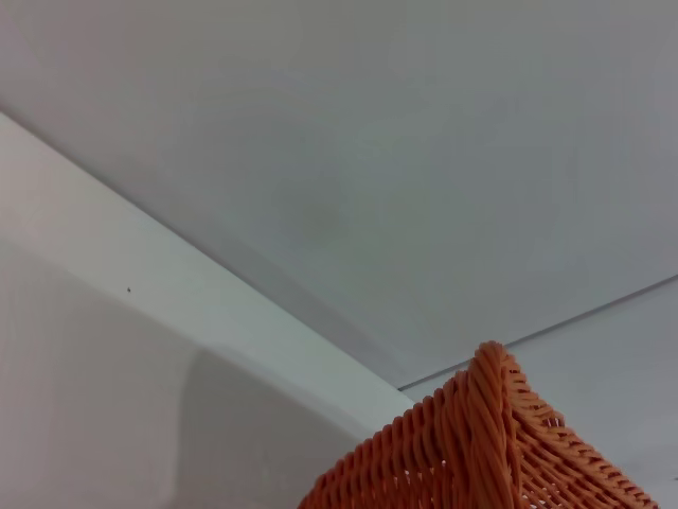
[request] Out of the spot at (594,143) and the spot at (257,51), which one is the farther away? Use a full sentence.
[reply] Between the spot at (594,143) and the spot at (257,51), the one lying at greater depth is the spot at (594,143).
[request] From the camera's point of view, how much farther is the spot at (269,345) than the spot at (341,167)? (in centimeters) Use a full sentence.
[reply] Measured from the camera, the spot at (269,345) sits behind the spot at (341,167) by 4.9 cm.
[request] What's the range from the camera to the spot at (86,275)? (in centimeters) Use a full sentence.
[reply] The distance from the camera to the spot at (86,275) is 25.8 cm.
